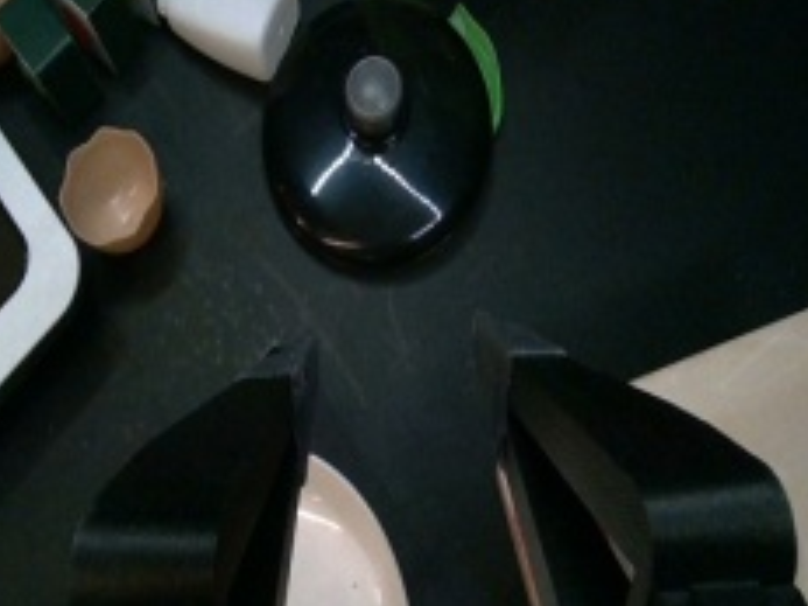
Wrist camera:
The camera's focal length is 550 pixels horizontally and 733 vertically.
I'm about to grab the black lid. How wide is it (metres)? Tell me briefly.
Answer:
0.098 meters, roughly.
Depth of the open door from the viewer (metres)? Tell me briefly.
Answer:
I can't see the open door here.
